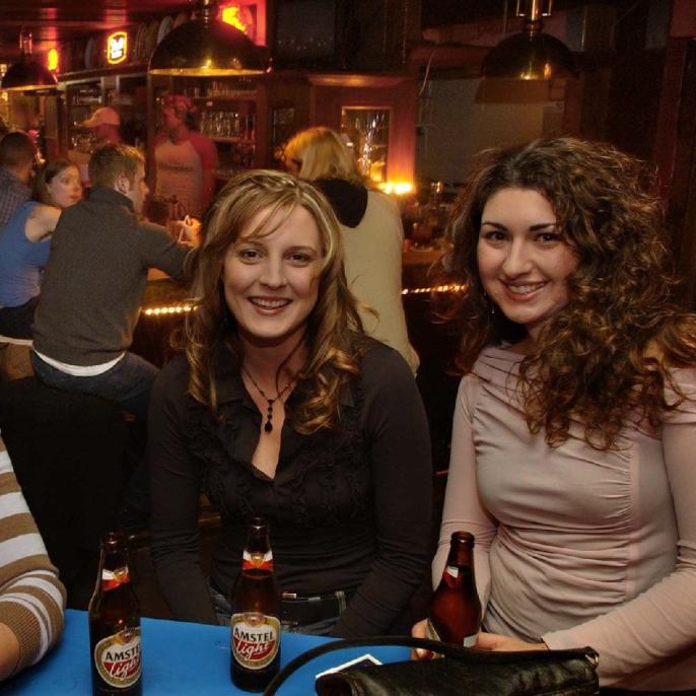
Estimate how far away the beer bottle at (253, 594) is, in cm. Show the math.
Endpoints: (256, 518), (255, 692)
Physical span ≈ 27.0 cm
Span in pixels = √((256 - 255)² + (692 - 518)²) = 174 px
Focal length ≈ 810 px
Depth = focal length × physical span / span in pixels = 810 × 27.0 / 174 = 125.7 cm
